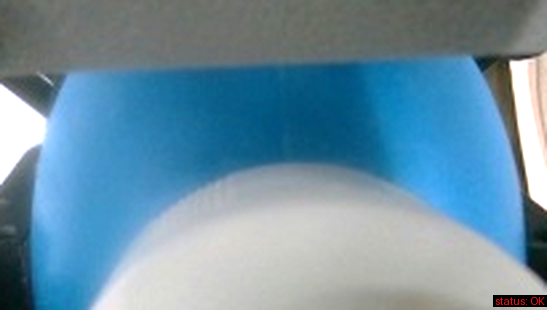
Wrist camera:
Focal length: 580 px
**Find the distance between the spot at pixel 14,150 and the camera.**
Roughly 27.0 centimetres from the viewpoint.

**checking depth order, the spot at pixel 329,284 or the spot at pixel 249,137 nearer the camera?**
It looks like the spot at pixel 329,284 is nearer.

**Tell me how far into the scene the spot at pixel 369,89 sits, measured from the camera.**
About 8.9 centimetres.

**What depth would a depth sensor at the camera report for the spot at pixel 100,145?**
Around 8.6 centimetres.

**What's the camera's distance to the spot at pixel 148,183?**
The depth is 8.3 centimetres.

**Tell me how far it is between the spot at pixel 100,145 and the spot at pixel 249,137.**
Approximately 2.3 centimetres.

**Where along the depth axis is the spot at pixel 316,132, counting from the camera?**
It's roughly 8.5 centimetres from the lens.

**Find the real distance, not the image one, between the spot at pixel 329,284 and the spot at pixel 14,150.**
approx 24.8 centimetres

